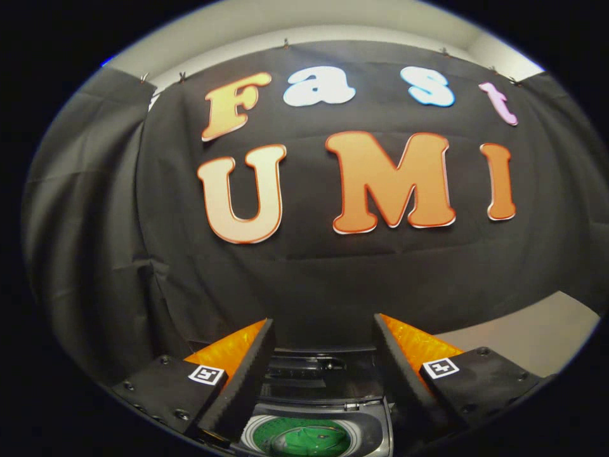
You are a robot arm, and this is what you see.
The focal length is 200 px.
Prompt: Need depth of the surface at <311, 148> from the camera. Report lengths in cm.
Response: 53.5 cm

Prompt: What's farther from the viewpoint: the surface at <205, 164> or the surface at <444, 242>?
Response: The surface at <205, 164>

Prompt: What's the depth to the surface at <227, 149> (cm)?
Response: 58.2 cm

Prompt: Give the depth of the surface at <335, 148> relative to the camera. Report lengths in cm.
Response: 51.8 cm

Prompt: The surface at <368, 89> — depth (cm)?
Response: 49.6 cm

